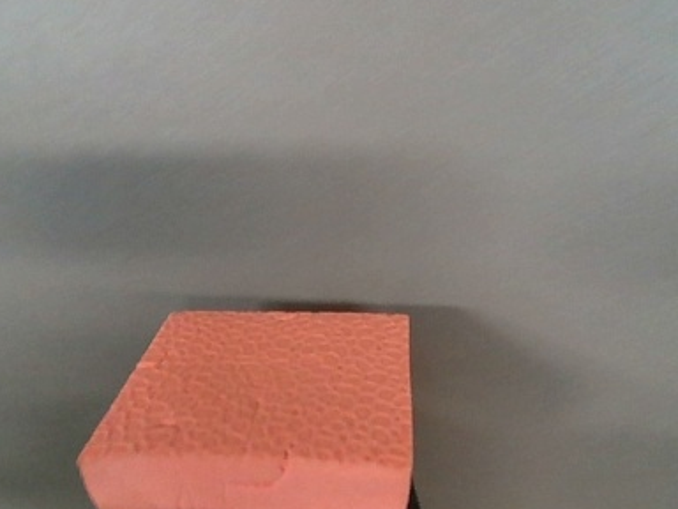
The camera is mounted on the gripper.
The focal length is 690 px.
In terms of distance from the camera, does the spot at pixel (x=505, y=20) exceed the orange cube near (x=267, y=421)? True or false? True
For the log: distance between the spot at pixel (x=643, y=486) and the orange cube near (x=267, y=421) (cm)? Approximately 12.2 cm
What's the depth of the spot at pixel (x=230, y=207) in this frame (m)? Approximately 0.197 m
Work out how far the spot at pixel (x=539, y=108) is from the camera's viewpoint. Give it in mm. Approximately 177 mm
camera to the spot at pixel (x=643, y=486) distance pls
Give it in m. Approximately 0.191 m
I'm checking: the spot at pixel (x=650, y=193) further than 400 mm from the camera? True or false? False
